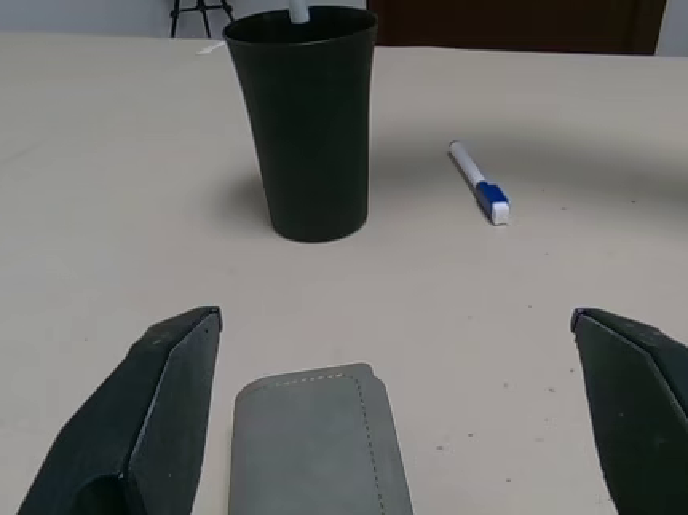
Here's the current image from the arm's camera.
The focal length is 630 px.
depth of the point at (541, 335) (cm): 28.9
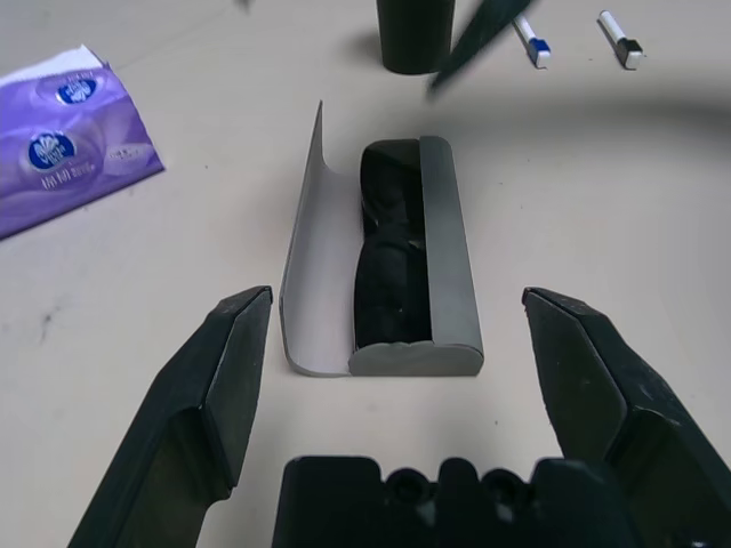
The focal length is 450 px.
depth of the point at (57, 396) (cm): 20.8
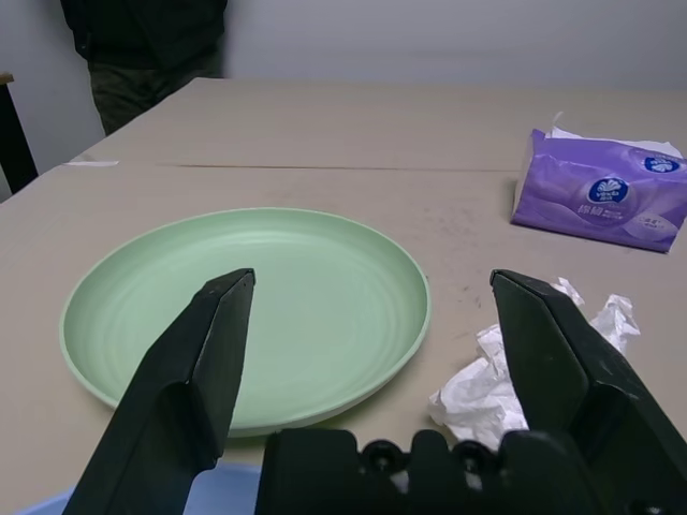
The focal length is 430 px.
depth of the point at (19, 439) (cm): 17.1
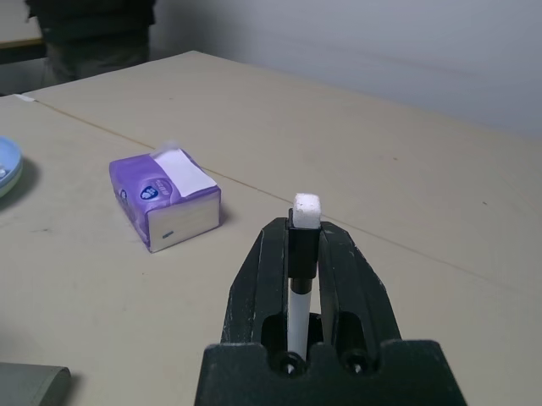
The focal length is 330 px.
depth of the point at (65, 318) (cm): 30.9
